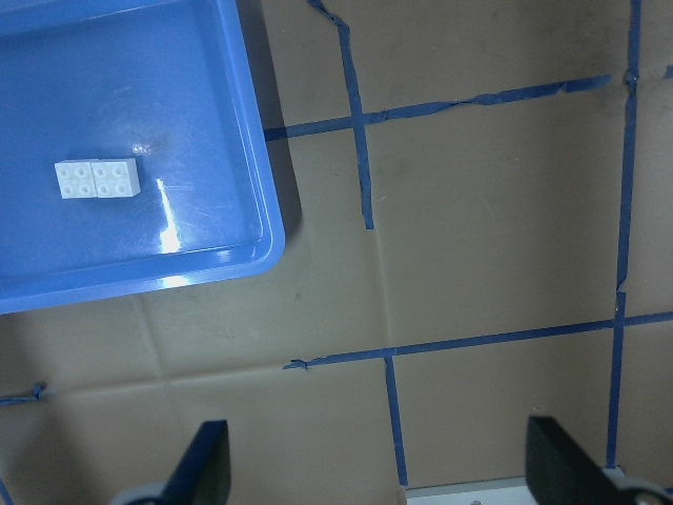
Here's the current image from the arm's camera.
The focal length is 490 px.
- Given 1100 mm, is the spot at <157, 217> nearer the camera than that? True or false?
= True
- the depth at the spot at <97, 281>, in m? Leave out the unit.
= 0.470
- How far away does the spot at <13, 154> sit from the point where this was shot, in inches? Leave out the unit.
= 17.7
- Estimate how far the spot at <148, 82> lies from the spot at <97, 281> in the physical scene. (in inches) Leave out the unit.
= 7.7
